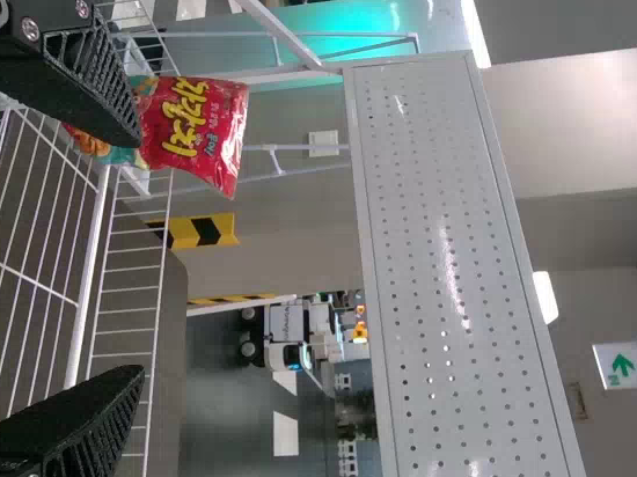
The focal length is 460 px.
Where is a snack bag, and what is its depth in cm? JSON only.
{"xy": [193, 117], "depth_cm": 56.2}
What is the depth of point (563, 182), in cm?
165.0
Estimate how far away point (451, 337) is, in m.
0.492
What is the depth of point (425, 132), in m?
0.601
